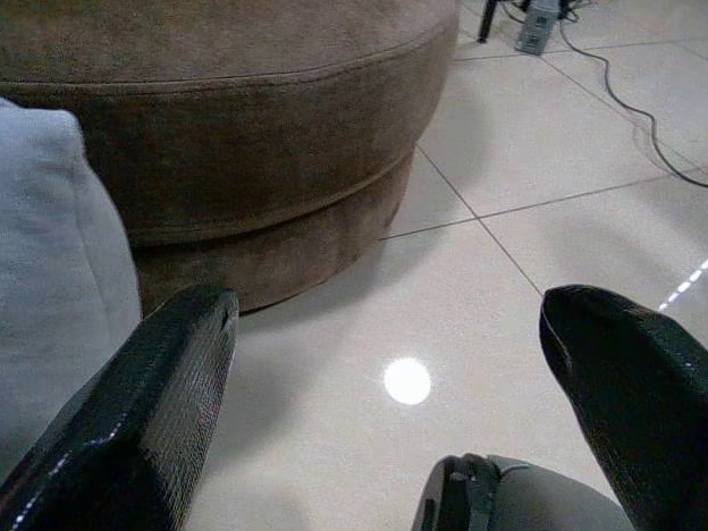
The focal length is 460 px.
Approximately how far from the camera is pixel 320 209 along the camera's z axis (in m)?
0.498

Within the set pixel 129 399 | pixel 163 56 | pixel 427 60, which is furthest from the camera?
pixel 427 60

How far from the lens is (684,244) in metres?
0.822

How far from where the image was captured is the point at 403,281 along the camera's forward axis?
69.9 centimetres

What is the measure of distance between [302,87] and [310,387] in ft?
1.157

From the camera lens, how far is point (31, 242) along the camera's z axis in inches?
7.91

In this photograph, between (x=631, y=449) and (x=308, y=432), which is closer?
(x=631, y=449)

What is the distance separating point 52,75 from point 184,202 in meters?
0.129

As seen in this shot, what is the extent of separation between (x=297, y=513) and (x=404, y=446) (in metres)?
0.135

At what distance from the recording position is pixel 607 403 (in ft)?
0.259

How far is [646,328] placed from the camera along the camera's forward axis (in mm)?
72

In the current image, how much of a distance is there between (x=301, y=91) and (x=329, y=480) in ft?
1.271

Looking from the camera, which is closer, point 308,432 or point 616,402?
point 616,402

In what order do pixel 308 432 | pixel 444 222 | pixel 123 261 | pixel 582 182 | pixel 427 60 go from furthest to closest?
pixel 582 182
pixel 444 222
pixel 308 432
pixel 427 60
pixel 123 261

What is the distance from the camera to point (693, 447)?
6.2cm

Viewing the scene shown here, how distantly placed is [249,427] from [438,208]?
492mm

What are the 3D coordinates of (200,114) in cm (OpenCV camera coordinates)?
(-11.3, -11.1, 34.0)

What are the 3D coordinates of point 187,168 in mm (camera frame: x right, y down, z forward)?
(-132, -77, 368)

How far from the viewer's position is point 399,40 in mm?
408

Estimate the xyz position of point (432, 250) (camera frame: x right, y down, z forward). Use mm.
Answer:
(127, -25, 753)

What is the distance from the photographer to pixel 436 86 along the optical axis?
0.517 m

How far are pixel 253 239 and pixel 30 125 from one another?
0.986ft

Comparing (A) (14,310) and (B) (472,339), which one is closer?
(A) (14,310)
